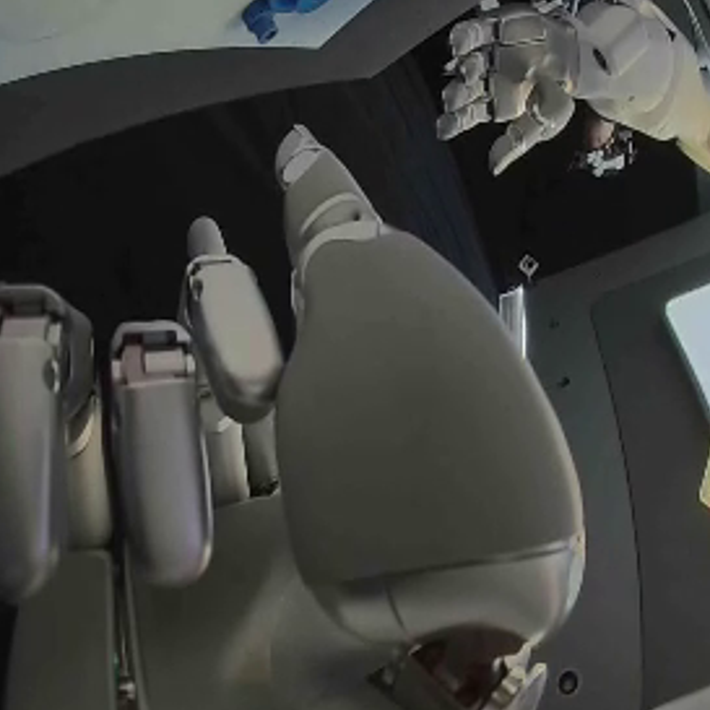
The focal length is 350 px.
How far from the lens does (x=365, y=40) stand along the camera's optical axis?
401 millimetres

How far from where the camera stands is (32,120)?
4.83 inches

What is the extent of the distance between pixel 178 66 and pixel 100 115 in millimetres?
65

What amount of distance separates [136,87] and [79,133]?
52 millimetres

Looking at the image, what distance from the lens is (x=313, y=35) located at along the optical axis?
10.89 inches

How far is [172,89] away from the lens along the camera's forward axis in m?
0.22

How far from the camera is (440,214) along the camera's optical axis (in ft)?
6.55

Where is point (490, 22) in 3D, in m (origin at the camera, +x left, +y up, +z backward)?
(-0.124, 0.218, -0.230)

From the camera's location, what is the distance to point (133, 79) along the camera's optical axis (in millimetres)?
168

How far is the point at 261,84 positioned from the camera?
0.34 meters

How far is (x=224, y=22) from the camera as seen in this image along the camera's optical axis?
172 millimetres

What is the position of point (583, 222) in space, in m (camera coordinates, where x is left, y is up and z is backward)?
(-2.127, 0.882, -2.759)

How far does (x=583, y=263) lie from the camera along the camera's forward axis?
112.52 inches

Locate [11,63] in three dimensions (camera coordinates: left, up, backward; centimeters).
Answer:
(14.2, 9.3, -7.6)
